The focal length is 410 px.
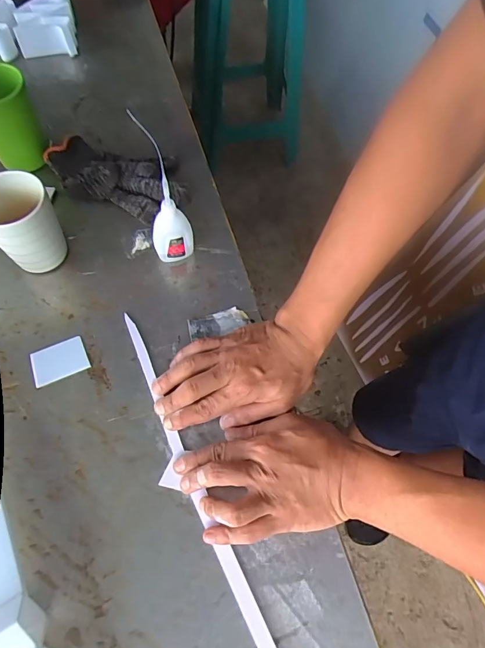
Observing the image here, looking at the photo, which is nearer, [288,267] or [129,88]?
[129,88]

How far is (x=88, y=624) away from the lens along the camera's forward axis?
31.8 centimetres

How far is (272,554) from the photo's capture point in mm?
347

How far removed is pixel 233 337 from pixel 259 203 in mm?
1219

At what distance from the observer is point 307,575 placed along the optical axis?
342 mm

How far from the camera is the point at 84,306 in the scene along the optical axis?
45.4cm

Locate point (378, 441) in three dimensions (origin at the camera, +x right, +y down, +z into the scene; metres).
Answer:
(0.254, 0.222, 0.774)

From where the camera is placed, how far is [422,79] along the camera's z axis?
0.298m

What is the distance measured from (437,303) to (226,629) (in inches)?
34.27

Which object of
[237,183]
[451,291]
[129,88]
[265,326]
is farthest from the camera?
[237,183]

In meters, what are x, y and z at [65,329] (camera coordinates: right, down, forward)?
(-0.196, 0.006, 0.443)

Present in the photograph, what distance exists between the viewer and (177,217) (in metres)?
0.436

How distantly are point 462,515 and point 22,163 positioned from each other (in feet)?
1.993

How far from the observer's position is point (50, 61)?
0.688 meters

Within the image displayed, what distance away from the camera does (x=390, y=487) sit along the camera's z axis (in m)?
0.309

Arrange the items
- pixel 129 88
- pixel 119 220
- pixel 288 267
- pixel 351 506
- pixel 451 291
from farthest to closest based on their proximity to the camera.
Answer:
1. pixel 288 267
2. pixel 451 291
3. pixel 129 88
4. pixel 119 220
5. pixel 351 506

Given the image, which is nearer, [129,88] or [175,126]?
[175,126]

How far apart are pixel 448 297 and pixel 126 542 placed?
34.44 inches

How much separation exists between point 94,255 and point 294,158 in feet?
5.036

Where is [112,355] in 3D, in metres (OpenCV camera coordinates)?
(-0.138, 0.033, 0.426)

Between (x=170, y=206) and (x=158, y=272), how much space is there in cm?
8.8

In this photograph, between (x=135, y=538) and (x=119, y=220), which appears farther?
(x=119, y=220)

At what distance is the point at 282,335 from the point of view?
0.397 meters
